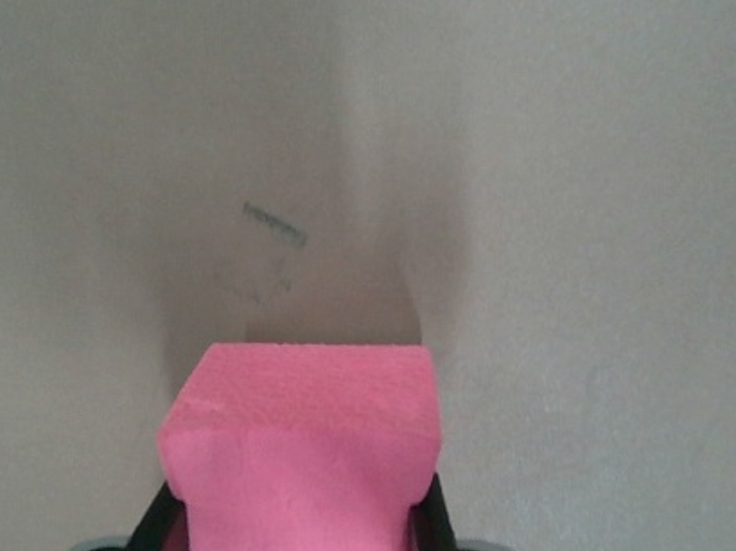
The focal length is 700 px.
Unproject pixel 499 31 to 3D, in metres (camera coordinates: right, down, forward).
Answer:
(0.034, -0.064, 0.182)

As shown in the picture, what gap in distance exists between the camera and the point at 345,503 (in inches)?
5.40

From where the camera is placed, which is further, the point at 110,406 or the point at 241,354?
the point at 110,406

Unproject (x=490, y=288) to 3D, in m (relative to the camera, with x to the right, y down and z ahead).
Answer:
(0.034, 0.003, 0.193)

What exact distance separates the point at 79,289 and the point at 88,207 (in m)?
0.024

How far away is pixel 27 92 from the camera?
0.188 metres

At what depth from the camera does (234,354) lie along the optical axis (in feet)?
0.553

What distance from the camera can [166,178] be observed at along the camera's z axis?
190 mm

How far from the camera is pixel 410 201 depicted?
0.190 m

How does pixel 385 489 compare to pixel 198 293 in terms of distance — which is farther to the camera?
pixel 198 293

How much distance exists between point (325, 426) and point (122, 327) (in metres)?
0.090

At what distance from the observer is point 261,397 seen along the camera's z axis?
0.145 metres

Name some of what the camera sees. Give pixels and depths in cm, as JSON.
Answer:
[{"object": "red cube", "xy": [297, 528], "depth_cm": 13.8}]

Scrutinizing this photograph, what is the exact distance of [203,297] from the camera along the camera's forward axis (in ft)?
0.640

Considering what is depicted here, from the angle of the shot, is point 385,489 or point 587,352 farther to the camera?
point 587,352

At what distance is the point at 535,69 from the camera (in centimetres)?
18.4

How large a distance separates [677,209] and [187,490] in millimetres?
143
